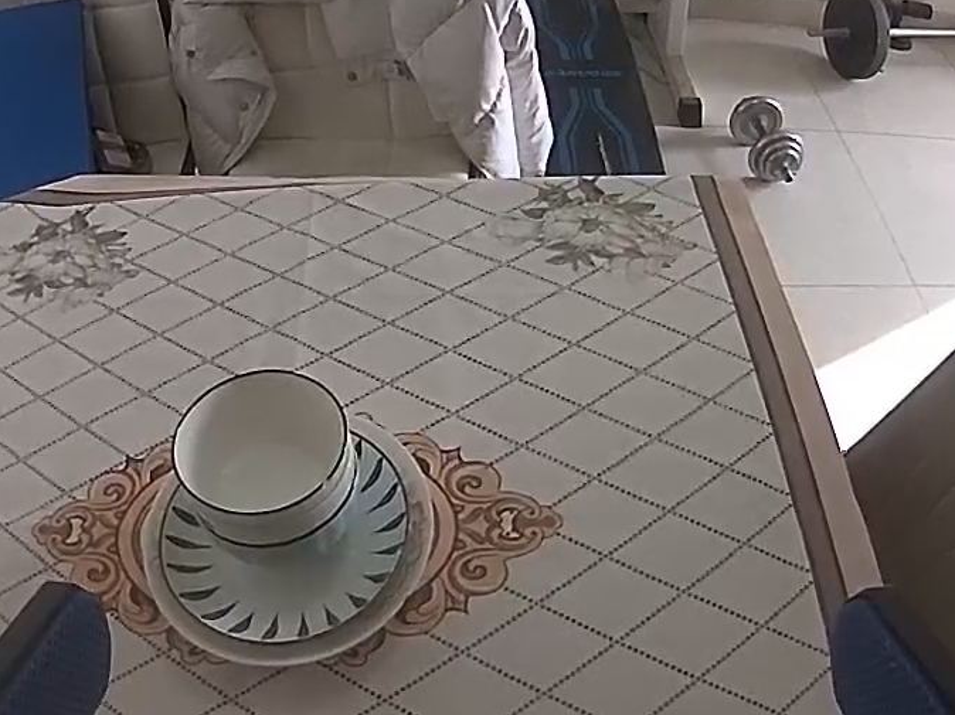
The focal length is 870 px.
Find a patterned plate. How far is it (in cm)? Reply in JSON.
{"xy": [303, 603], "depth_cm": 55.3}
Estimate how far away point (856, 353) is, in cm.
163.3
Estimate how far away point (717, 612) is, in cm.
56.9
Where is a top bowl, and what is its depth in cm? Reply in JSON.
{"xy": [264, 456], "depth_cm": 54.0}
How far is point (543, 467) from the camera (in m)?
0.654
